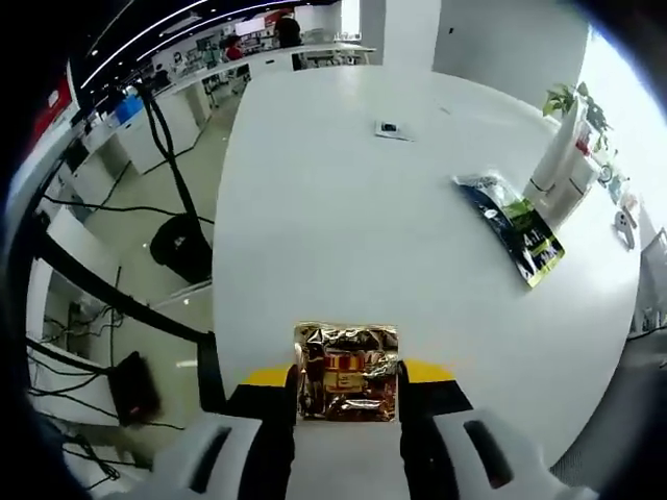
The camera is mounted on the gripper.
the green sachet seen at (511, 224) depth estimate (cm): 20
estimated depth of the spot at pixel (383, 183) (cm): 23
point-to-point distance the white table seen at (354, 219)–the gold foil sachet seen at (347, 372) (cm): 14
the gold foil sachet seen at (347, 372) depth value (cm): 11
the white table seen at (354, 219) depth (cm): 20
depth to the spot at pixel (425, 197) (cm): 22
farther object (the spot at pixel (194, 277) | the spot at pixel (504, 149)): spot at pixel (194, 277)
